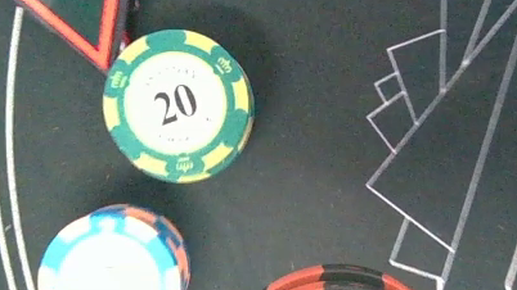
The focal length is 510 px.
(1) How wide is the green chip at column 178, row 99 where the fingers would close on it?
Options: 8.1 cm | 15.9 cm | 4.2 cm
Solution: 4.2 cm
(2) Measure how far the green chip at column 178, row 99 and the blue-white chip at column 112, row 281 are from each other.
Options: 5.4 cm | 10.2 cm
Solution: 5.4 cm
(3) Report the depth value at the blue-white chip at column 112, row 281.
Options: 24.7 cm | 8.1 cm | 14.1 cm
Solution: 14.1 cm
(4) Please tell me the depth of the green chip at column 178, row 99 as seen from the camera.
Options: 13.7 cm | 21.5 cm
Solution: 13.7 cm
